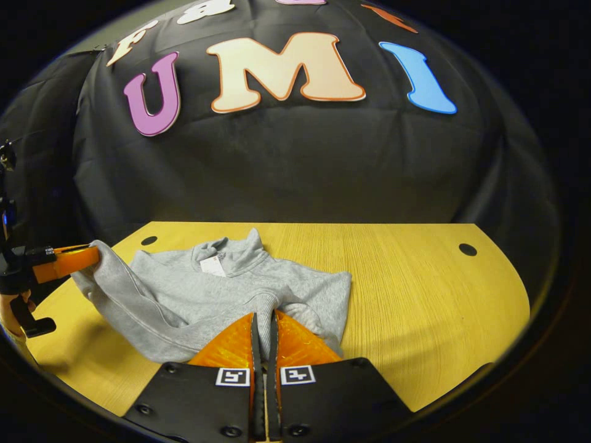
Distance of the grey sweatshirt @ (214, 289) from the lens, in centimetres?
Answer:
28.8
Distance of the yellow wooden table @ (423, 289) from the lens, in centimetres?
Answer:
27.0
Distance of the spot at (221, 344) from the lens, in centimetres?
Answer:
8.4
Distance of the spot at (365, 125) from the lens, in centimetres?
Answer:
39.8
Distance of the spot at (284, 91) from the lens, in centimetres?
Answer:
37.9
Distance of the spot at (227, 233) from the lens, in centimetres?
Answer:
52.7
